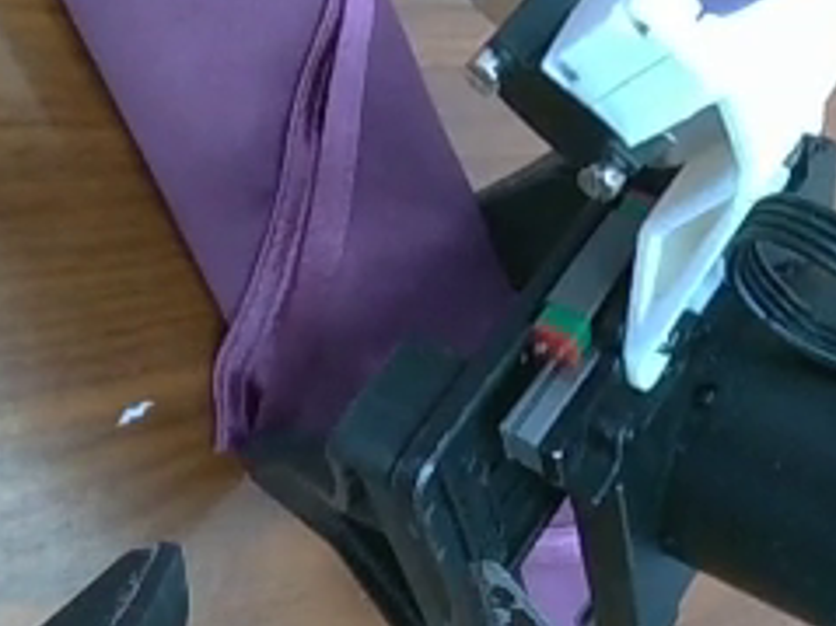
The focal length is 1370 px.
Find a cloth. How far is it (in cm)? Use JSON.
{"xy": [232, 12], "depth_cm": 26.5}
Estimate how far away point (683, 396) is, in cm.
21.5
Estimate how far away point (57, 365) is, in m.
0.278
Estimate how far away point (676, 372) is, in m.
0.211
